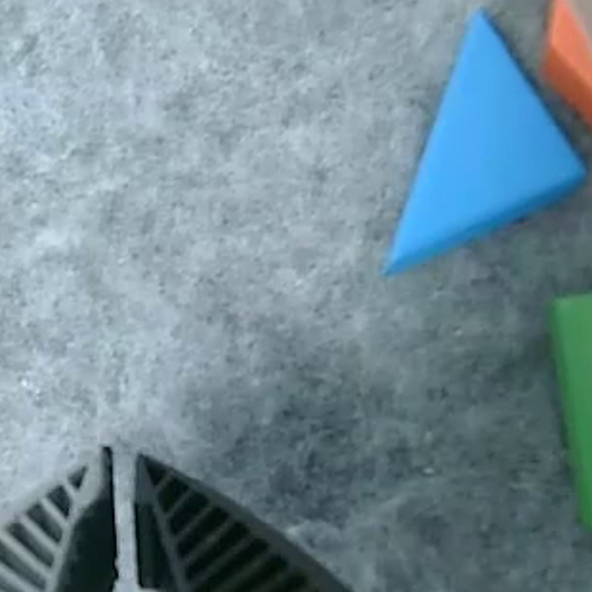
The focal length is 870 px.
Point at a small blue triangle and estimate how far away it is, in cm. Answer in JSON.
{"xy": [499, 161], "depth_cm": 12.8}
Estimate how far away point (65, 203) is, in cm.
15.2
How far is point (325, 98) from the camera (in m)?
0.143
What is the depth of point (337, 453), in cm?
13.6
